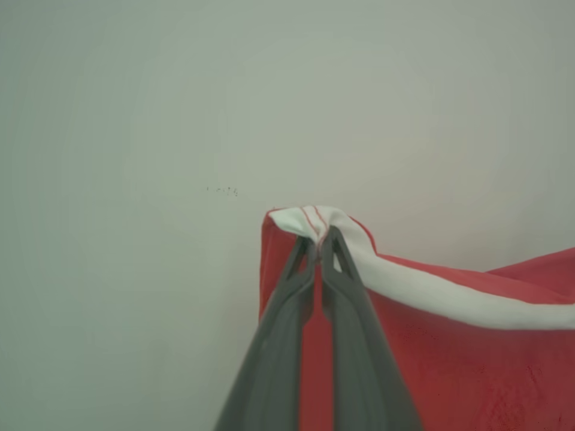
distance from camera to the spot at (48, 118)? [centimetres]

The spot at (48, 118) sits about 18.2 cm away.

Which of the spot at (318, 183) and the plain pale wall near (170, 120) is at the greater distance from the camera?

Probably the spot at (318, 183).

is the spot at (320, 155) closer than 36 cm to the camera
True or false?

true

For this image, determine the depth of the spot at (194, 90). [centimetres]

The camera is 19.9 cm from the spot at (194, 90).

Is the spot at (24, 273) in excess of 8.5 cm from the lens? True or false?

true

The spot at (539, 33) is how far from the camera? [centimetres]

Approximately 35.9 cm.

